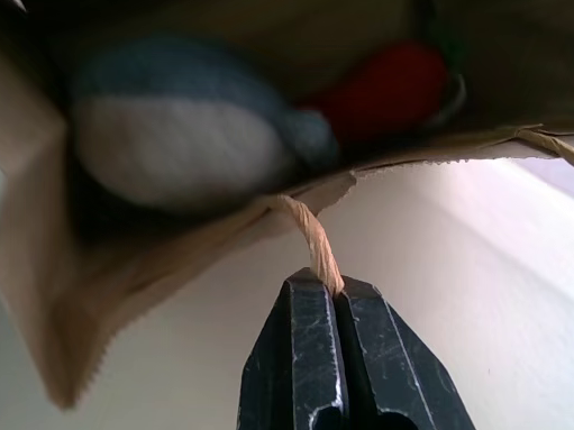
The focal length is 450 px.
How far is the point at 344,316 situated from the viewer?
7.4 cm

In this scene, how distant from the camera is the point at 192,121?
156 mm

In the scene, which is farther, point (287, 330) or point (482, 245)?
point (482, 245)

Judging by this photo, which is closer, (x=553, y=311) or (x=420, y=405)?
(x=420, y=405)

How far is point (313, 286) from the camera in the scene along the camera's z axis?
7.9 centimetres

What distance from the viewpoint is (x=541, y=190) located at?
0.228m

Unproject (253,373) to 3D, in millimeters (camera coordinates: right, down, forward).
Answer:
(-5, 24, 65)

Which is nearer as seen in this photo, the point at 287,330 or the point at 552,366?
the point at 287,330

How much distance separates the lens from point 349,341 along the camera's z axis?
0.068 meters

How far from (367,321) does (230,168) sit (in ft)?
0.344

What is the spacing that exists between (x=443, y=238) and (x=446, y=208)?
19 millimetres

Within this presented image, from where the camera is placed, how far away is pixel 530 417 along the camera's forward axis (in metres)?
0.166

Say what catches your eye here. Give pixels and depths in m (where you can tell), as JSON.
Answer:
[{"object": "elongated red plush toy", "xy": [384, 91]}, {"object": "round grey-blue plush toy", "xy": [178, 135], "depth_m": 0.155}]

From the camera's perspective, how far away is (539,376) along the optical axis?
17.5cm

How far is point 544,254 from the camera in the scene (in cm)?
20.7

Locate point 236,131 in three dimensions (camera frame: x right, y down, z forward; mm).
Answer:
(-18, -30, 162)
